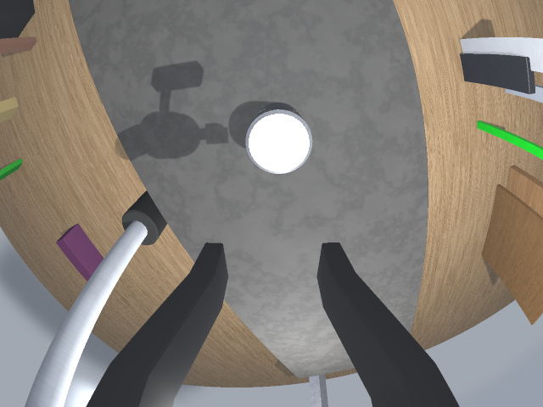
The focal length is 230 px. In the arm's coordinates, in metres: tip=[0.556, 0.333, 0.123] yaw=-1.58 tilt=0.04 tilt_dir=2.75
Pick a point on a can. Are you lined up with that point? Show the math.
Can: at (278, 139)
Going straight down, the gripper lands at: (274, 154)
Gap right in the image ~ 0.004 m
Gap up in the image ~ 0.016 m
Image right, in the arm's axes = (cos(yaw), sin(yaw)) = (cos(-1.58), sin(-1.58)) = (-0.009, -1.000)
Image up, in the arm's axes = (-sin(yaw), cos(yaw)) = (1.000, -0.009)
Move = gap right * image right + gap up * image up = 0.004 * (-0.009, -1.000) + 0.016 * (1.000, -0.009) = (0.016, -0.004) m
Target = tip + move = (0.556, 0.333) + (0.016, -0.004) = (0.572, 0.329) m
Length of the move = sqrt(0.016**2 + (-0.004)**2) = 0.016 m
Lined up (within 0.02 m)? 0.016 < 0.02, so yes
